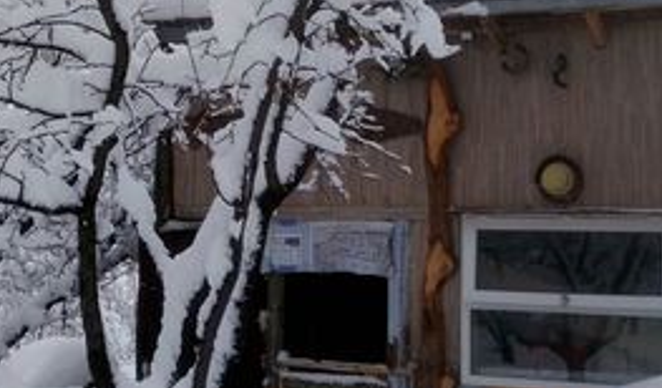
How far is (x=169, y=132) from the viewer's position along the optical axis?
9527 mm

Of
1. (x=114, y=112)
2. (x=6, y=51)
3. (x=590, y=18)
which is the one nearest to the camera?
(x=114, y=112)

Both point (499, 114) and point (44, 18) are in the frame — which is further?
point (499, 114)

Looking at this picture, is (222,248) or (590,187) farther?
(590,187)

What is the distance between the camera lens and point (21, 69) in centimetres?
606

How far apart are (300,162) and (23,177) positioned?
5.12 feet

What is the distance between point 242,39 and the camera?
496cm

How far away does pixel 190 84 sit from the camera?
19.4ft

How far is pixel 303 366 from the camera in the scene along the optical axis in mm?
9186

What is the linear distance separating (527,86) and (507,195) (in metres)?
0.87

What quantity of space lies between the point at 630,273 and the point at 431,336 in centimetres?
163

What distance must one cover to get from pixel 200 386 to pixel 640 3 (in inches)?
166

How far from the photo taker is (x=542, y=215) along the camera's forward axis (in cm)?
830

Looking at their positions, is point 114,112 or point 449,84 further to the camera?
point 449,84

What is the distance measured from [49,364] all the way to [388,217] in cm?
453

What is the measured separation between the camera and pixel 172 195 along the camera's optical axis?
382 inches

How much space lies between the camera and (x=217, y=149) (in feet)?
19.8

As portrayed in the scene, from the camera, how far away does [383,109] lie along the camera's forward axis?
28.7ft

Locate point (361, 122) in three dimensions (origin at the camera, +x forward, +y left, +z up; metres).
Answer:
(8.53, -0.24, 0.59)

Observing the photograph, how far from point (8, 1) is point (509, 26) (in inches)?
158

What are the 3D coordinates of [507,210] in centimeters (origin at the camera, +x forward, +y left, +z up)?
(837, -139, -12)

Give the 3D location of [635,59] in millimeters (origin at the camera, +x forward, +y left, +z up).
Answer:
(8046, -2326, 1032)

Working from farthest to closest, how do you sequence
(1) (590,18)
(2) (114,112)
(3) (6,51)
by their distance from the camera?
(1) (590,18), (3) (6,51), (2) (114,112)
